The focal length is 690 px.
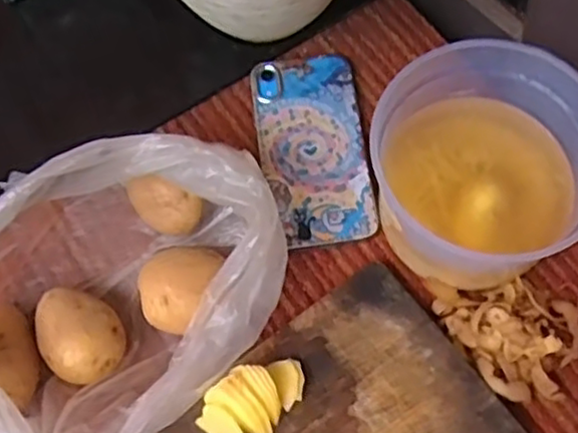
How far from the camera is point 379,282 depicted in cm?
46.1

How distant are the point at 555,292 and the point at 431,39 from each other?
0.744 feet

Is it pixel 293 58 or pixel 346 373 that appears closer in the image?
pixel 346 373

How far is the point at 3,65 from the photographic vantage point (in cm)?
56.6

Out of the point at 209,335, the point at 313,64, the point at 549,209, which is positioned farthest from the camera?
the point at 313,64

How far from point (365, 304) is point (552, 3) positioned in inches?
9.86

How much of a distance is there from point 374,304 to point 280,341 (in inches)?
2.63

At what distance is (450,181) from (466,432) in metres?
0.17

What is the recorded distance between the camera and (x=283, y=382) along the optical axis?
0.43 meters

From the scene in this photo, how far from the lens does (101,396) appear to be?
0.41m

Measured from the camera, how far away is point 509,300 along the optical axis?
446 millimetres

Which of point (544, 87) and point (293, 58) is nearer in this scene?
point (544, 87)

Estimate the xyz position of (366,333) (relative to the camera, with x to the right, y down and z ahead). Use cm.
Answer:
(5.1, 7.6, 44.9)

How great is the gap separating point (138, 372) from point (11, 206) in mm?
125

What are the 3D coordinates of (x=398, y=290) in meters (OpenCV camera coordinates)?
(0.073, 0.049, 0.459)

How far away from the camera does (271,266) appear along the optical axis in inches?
16.98

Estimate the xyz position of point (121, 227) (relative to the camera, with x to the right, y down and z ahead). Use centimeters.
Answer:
(-12.1, 0.8, 50.6)

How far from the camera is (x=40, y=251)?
50.3 centimetres

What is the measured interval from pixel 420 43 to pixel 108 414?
364 millimetres

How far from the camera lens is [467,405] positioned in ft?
1.39

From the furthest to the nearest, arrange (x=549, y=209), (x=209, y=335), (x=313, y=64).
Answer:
(x=313, y=64) → (x=549, y=209) → (x=209, y=335)

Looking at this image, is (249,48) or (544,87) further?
(249,48)

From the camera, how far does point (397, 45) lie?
55.7cm
